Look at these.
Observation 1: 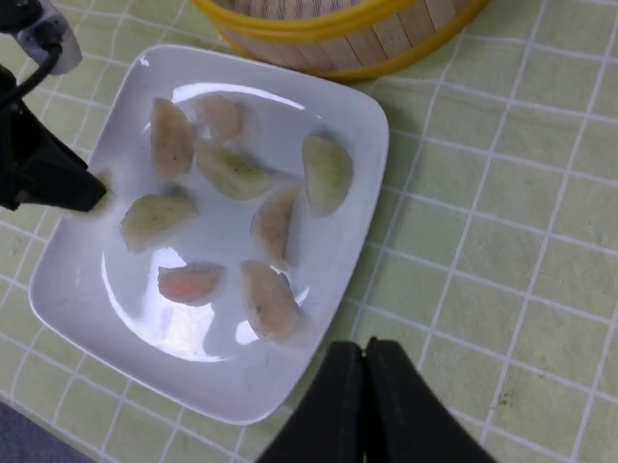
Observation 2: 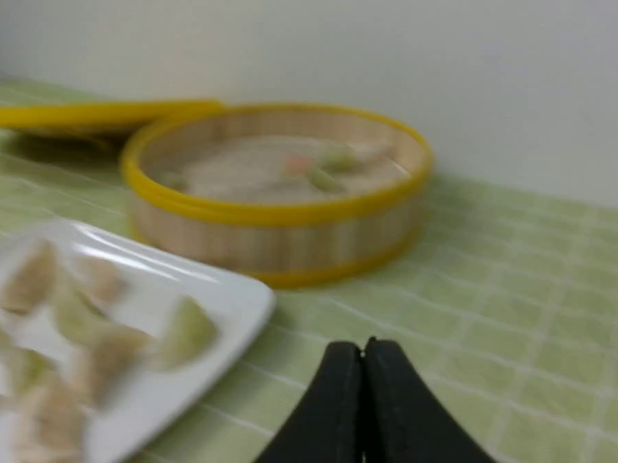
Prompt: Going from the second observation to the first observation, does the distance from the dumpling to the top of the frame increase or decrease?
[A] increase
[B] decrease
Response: [B]

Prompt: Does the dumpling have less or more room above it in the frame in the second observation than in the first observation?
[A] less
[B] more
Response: [B]

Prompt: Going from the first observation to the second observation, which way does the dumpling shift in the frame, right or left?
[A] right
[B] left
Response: [B]

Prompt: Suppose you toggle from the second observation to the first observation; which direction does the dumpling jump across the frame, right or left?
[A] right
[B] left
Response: [A]

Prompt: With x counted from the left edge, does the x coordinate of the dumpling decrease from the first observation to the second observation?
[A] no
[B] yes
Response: [B]

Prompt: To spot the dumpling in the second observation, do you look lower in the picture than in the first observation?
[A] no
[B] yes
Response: [B]

